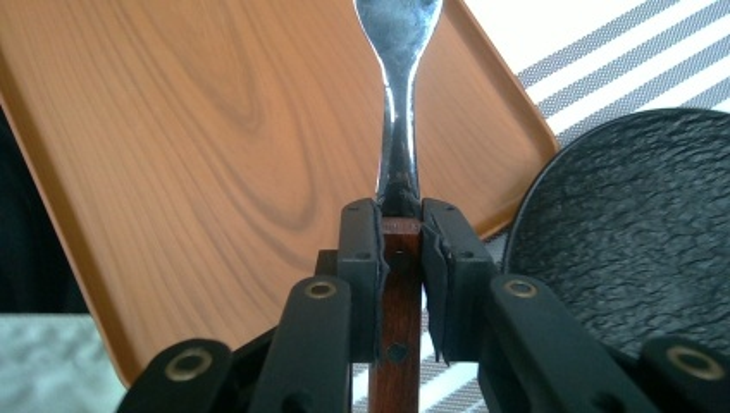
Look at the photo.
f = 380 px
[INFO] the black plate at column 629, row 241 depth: 20 cm
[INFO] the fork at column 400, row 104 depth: 9 cm
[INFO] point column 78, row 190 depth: 22 cm
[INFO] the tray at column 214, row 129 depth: 22 cm
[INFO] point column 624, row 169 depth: 20 cm
